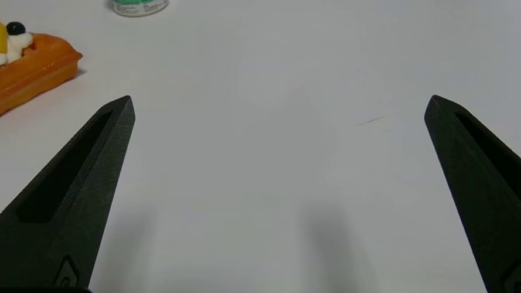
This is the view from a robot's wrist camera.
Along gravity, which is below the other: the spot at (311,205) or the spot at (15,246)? the spot at (311,205)
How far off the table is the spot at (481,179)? 11.7 cm
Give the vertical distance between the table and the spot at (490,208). 11.6 cm
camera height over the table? 18.7 cm
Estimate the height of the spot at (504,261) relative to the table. 11.2 cm
